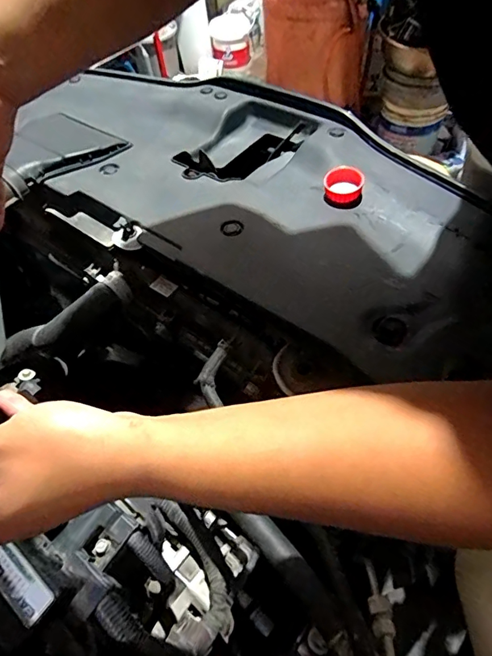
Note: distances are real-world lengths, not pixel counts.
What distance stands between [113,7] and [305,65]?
129.3cm

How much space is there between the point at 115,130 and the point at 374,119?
5.005 feet

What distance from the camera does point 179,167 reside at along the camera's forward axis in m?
0.608

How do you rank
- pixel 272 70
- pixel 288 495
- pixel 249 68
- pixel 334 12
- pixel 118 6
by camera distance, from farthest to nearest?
pixel 249 68, pixel 272 70, pixel 334 12, pixel 118 6, pixel 288 495

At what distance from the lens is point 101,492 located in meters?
0.224

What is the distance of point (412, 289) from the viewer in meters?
0.439

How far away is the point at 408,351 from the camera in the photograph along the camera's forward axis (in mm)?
399

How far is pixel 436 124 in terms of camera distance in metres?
1.547

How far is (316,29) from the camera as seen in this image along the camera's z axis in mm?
1382

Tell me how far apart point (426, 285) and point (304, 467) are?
0.285 meters

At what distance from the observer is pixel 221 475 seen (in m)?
0.223

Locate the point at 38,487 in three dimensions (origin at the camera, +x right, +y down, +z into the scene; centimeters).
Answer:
(-10.1, 7.7, 21.6)

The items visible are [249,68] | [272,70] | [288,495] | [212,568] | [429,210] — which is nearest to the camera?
[288,495]

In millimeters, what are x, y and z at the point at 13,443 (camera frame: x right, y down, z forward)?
(-117, 58, 224)

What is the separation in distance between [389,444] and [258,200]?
390 mm

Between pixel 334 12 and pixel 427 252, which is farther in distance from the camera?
pixel 334 12

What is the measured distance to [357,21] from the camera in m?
1.335

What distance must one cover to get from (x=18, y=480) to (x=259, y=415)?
4.97 inches

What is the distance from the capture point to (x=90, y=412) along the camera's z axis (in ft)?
0.781

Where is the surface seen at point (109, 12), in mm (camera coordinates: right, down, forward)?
(-107, -246, 347)

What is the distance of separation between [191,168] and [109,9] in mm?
257

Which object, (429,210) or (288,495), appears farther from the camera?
(429,210)

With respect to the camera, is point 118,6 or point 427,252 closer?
point 118,6
